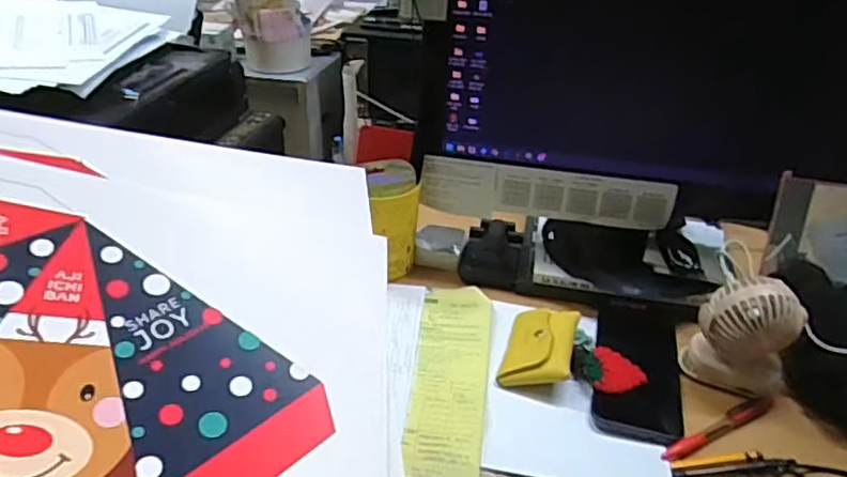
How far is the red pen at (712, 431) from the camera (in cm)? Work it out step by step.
Edge pixels: (662, 458), (772, 398)
Actual size across the view ≈ 10.5 cm
Size in pixels = sqrt((772 - 662)^2 + (458 - 398)^2) = 125 px
Focal length ≈ 640 px
Depth = focal length * actual size / size in pixels = 640 * 10.5 / 125 = 53.8 cm
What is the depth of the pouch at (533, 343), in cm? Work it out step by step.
Edge pixels: (497, 372), (571, 372)
Actual size across the view ≈ 6.9 cm
Size in pixels = 571 - 497 = 74 px
Depth = focal length * actual size / size in pixels = 640 * 6.9 / 74 = 59.7 cm
